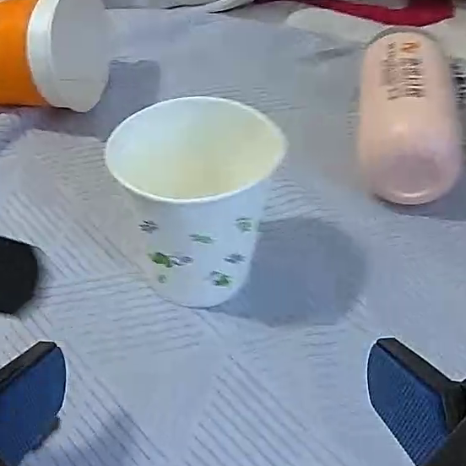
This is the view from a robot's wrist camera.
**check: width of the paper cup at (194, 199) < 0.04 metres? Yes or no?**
No.

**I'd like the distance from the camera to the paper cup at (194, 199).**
0.239 metres.

